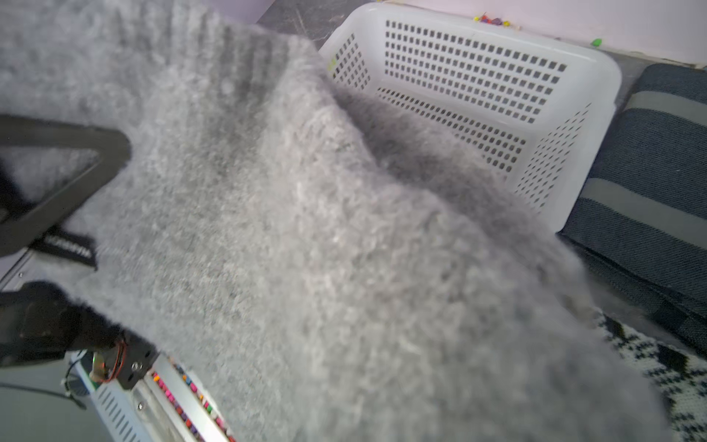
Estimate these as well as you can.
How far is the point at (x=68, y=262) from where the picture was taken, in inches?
5.5 inches
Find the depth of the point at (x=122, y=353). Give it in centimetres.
37.4 centimetres
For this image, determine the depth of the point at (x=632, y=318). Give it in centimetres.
27.5 centimetres
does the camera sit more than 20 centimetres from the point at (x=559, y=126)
Yes
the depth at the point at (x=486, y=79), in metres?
0.350 metres
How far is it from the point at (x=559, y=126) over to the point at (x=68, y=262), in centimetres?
48.1 centimetres
